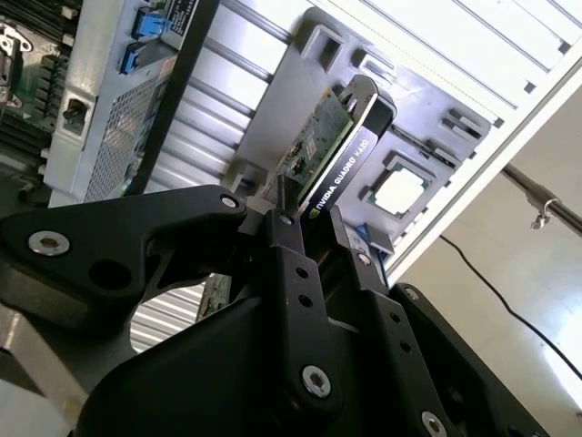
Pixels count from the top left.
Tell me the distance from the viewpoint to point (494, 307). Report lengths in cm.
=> 169.1 centimeters or so.
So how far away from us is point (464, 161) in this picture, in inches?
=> 15.3 inches, roughly.
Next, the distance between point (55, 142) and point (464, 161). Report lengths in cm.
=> Around 37.3 centimeters.
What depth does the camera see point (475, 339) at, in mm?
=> Its depth is about 1804 millimeters.
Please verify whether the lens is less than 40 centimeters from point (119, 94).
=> yes
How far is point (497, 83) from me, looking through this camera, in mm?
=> Maybe 348 millimeters.
